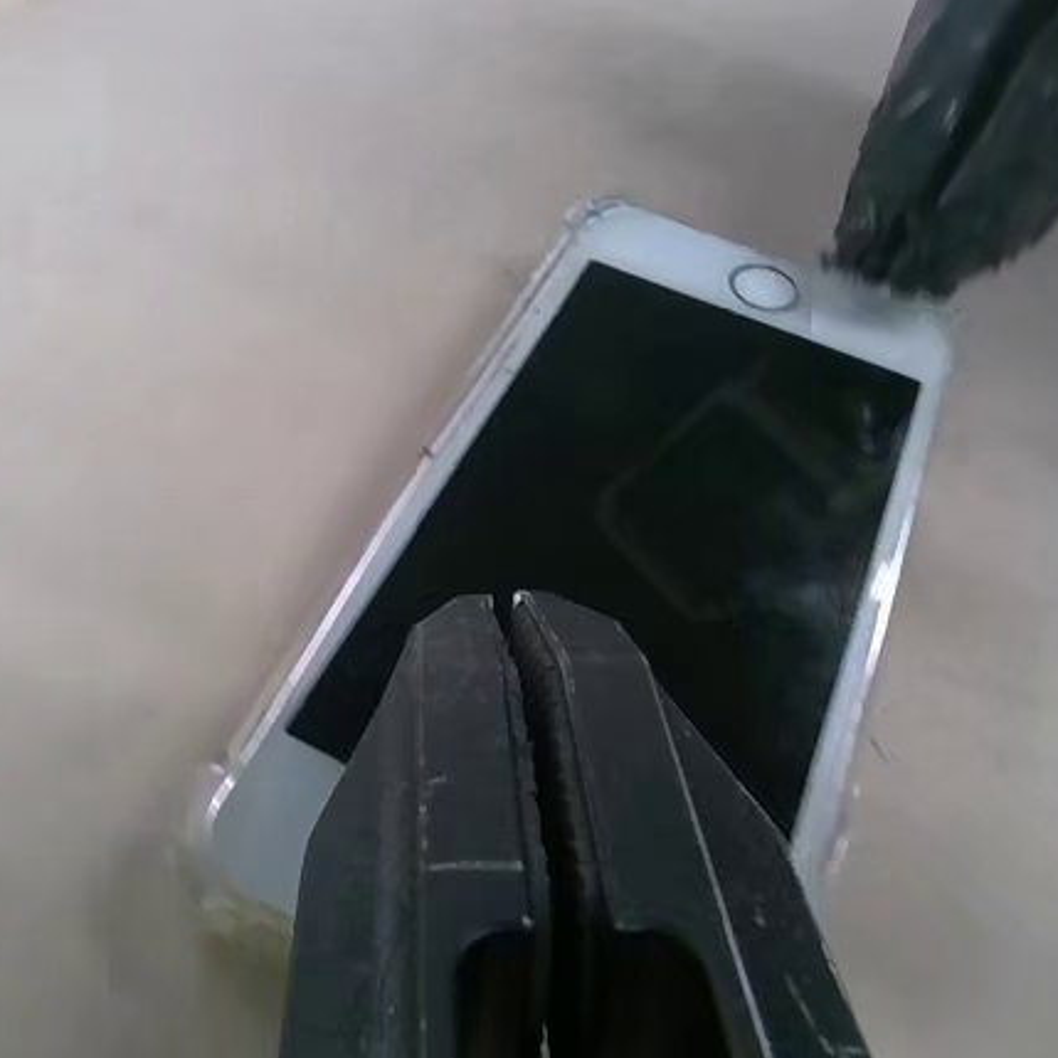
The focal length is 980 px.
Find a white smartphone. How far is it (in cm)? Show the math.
Location: (721, 509)
Opposite edges: (368, 544), (874, 662)
Apparent span = sqrt((874 - 368)^2 + (662 - 544)^2) = 520 px
True span: about 6.6 cm
Depth = focal length * true span / apparent span = 980 * 6.6 / 520 = 12.4 cm
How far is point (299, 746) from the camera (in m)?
0.109
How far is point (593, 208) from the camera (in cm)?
16.0
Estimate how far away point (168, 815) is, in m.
0.108
